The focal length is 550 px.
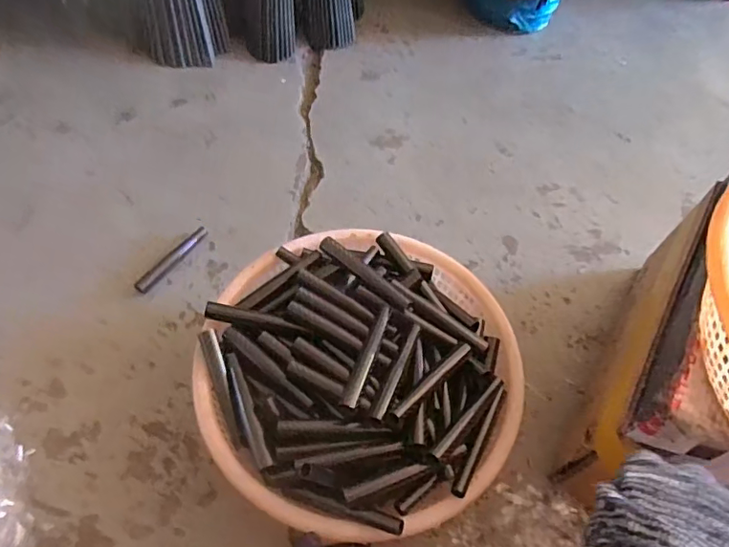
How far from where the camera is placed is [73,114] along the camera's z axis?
1.061m

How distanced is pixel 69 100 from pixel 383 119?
0.621 metres

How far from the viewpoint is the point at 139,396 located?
30.22 inches

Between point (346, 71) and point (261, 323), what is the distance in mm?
691

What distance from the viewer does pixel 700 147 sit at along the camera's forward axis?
3.623 ft

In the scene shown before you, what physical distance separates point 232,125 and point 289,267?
1.512 feet

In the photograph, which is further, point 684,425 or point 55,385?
point 55,385

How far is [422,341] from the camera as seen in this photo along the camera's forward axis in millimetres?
695

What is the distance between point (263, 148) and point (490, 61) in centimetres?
54.6

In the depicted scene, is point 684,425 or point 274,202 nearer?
point 684,425

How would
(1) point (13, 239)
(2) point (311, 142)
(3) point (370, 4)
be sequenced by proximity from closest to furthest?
1. (1) point (13, 239)
2. (2) point (311, 142)
3. (3) point (370, 4)

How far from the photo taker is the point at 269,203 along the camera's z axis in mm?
971

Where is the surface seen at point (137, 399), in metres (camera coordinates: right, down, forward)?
(-0.319, 0.176, 0.765)

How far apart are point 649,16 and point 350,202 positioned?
101.0cm

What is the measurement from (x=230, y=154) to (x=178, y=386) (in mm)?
459

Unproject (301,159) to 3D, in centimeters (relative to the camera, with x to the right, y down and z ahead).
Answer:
(-12.0, -21.8, 104.1)

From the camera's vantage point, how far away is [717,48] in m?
1.347

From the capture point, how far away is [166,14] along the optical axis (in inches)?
43.44

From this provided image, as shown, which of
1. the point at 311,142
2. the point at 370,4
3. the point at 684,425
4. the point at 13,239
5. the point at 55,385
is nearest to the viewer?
the point at 684,425

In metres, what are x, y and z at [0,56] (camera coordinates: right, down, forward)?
(-0.752, -0.448, 1.127)

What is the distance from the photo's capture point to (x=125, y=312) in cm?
82.5

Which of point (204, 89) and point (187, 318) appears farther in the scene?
point (204, 89)

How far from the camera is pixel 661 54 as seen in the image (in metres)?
1.315
